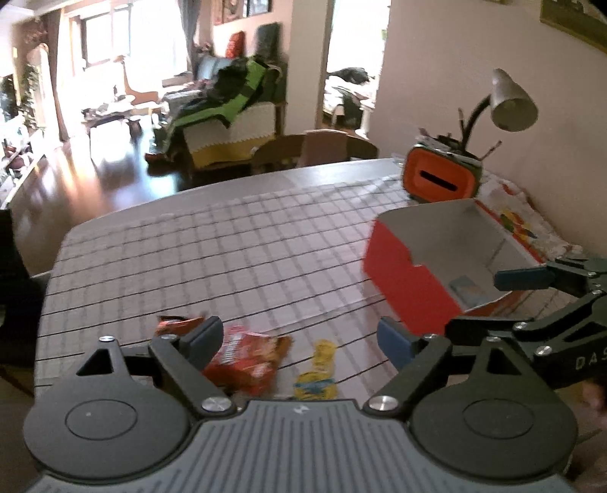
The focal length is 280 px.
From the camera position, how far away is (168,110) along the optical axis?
7.494ft

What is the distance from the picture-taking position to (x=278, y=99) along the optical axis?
6.590 ft

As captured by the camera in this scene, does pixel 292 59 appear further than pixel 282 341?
Yes

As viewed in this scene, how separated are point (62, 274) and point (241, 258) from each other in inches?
14.91

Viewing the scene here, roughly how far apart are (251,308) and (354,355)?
16.6 centimetres

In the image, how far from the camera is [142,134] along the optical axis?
10.333 feet

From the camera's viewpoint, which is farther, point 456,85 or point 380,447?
point 456,85

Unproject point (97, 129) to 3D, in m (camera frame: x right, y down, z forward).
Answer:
(-2.681, -1.619, 2.768)

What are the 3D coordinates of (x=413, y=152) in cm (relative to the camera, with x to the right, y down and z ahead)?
(27.2, -24.2, 61.6)

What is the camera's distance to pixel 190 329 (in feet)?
1.03

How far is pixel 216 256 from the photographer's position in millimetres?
491

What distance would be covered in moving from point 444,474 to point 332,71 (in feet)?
14.17

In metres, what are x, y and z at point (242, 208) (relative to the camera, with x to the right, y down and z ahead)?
(-0.126, -0.095, 0.604)

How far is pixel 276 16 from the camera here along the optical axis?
1.73 m

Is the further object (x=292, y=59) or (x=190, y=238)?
(x=292, y=59)

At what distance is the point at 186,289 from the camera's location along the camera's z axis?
1.415 ft

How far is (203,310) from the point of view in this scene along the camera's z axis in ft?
1.33

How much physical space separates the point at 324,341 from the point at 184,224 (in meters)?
0.37

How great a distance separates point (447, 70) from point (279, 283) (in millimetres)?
1068

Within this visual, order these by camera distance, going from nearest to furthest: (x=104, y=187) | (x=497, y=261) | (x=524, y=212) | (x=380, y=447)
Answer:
1. (x=380, y=447)
2. (x=497, y=261)
3. (x=524, y=212)
4. (x=104, y=187)

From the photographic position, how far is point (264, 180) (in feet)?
2.30

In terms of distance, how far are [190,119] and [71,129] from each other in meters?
3.30

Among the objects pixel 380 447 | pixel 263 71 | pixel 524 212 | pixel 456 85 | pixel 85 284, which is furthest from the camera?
pixel 263 71
